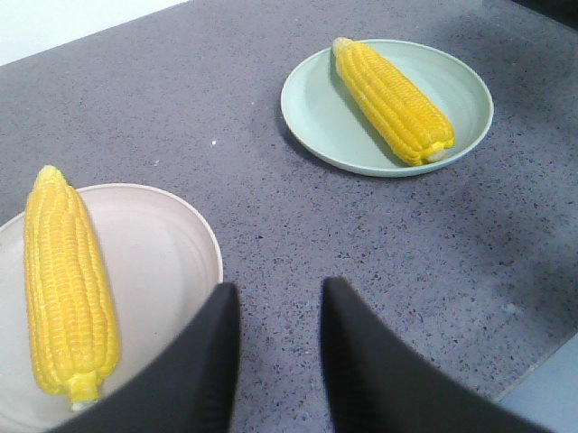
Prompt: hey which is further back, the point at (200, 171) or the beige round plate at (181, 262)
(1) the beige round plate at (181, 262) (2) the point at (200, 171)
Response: 2

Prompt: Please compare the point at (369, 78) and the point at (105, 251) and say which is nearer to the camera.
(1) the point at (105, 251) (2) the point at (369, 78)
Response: 1

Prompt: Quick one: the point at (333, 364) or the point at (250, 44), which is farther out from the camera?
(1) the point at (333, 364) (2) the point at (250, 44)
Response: 2

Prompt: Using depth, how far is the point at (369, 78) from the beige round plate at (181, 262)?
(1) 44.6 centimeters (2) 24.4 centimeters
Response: 2

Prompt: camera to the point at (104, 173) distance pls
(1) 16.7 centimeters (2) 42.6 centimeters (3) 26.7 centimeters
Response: 2

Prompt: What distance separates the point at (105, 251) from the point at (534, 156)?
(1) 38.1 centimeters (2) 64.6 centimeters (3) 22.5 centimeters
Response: 1

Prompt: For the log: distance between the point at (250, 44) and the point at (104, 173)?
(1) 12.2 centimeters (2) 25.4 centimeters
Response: 2

